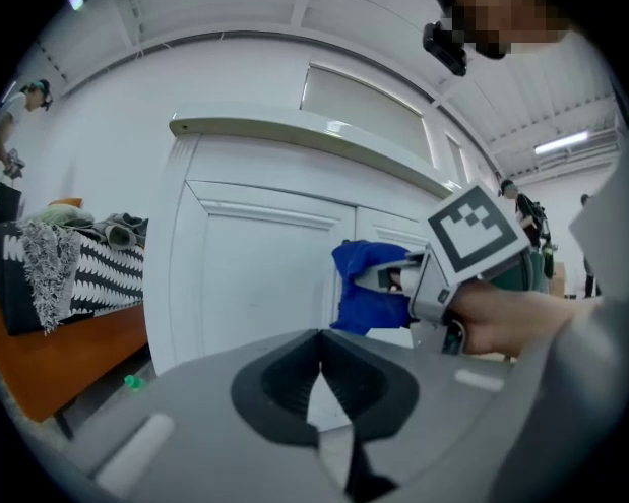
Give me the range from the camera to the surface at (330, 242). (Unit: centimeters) About 25.2 centimetres.
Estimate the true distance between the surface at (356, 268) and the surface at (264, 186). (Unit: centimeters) About 18.1 centimetres.
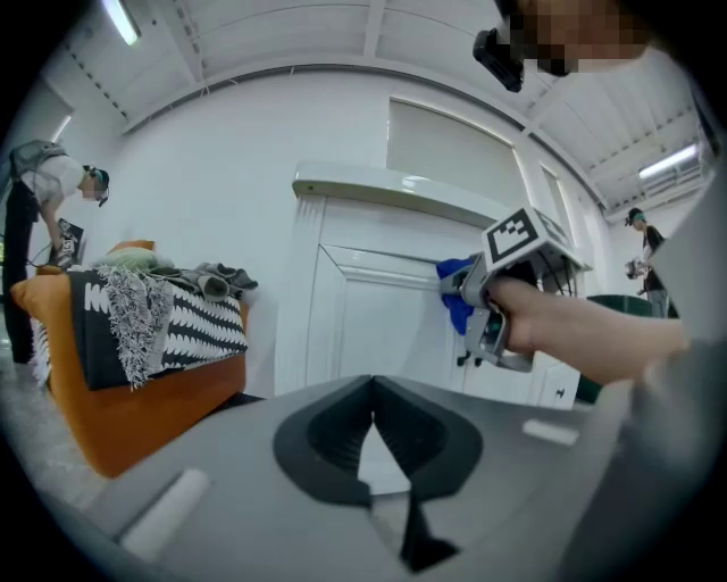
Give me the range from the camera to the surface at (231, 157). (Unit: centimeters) About 76.8 centimetres.
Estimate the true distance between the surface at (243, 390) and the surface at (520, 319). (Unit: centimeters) About 99.0 centimetres.
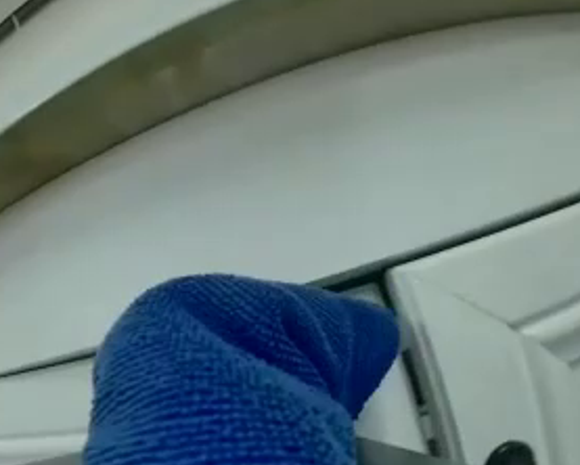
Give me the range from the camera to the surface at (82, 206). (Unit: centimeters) About 12.7 centimetres.
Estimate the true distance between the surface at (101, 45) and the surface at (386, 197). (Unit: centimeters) About 12.5 centimetres.
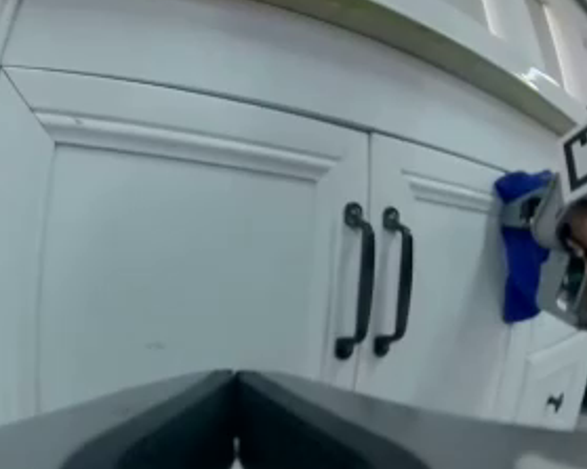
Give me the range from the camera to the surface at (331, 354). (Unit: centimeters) About 24.8 centimetres.
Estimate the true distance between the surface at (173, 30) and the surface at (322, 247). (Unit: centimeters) About 19.8 centimetres.
